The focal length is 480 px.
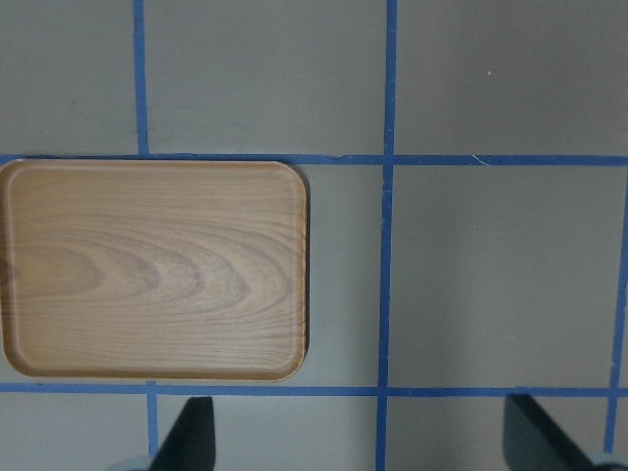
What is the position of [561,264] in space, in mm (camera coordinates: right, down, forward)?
(252, 29, 482)

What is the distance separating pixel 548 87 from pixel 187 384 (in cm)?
47.1

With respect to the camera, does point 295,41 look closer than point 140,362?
Yes

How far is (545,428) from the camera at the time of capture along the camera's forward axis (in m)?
0.114

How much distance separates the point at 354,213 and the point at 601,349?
0.965 feet

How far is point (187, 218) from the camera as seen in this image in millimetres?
484

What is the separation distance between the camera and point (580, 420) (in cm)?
50.1

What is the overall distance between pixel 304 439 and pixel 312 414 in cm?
3.0

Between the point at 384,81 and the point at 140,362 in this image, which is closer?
the point at 384,81

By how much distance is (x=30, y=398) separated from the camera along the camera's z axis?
20.21 inches

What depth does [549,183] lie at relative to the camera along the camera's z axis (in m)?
0.472

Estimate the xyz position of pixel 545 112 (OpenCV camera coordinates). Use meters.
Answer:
(0.226, -0.120, 0.463)

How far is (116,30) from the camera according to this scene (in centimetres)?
46.4

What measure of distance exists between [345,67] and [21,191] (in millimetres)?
344

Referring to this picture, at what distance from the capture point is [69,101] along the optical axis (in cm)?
47.4

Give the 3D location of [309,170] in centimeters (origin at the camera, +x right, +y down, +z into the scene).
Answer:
(-0.5, -6.4, 47.7)

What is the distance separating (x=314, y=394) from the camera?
1.658 ft

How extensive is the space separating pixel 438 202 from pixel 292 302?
17.8 centimetres

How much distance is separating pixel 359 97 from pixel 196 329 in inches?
11.26

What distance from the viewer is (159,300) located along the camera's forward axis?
0.495 metres

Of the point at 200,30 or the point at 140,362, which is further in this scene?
the point at 140,362
